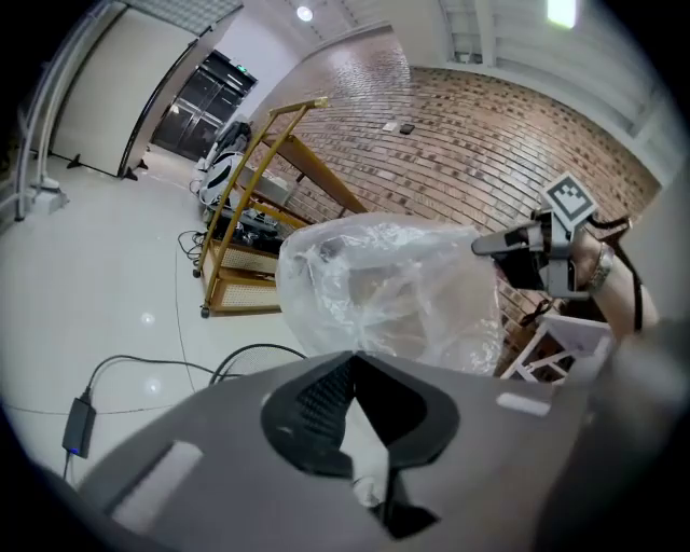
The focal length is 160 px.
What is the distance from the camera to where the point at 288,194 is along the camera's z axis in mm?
1321

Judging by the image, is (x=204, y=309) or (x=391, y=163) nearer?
(x=204, y=309)

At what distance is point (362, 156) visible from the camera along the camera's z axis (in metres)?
1.070

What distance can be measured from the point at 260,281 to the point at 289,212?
0.408m

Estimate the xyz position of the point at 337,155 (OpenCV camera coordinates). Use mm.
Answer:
(-99, -993, 1193)

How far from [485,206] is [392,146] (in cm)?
74.3

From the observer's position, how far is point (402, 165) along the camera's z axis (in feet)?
2.994

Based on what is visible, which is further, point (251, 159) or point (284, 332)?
point (251, 159)

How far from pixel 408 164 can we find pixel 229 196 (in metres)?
1.267

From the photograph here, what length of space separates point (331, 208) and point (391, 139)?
2.250ft

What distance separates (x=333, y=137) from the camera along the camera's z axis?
4.134ft

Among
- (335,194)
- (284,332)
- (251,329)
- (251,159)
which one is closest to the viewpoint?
(251,329)

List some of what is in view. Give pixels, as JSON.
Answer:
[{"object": "bag", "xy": [388, 290]}]

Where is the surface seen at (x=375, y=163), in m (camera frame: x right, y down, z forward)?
(0.181, -0.776, 1.009)

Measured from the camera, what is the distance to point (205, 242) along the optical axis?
54.4 centimetres

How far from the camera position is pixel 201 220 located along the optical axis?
99.5 cm

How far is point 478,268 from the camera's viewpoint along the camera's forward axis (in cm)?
20.9

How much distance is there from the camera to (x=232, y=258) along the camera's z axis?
704 mm
